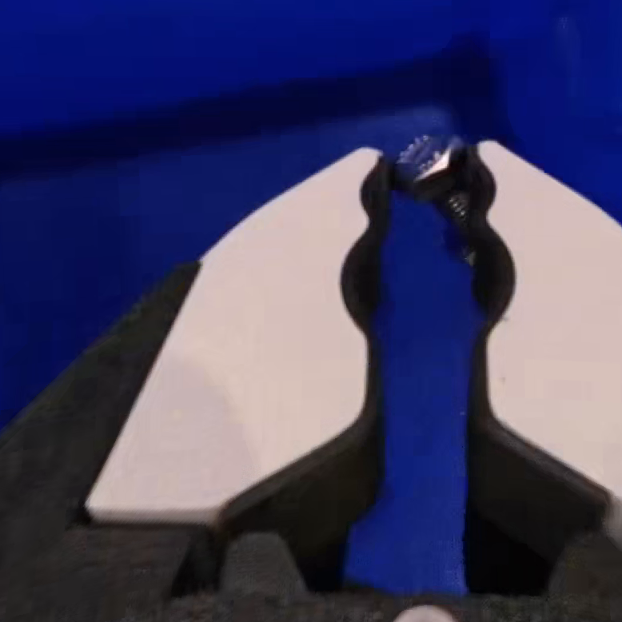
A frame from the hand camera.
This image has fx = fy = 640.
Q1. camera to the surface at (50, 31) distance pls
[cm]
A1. 14.4 cm

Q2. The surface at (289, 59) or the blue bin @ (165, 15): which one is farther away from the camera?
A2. The surface at (289, 59)

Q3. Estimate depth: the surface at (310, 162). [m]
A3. 0.218 m

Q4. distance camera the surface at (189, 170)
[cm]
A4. 22.0 cm

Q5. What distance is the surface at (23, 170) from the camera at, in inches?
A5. 8.7 in

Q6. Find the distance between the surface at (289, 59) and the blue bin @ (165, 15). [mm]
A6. 53 mm

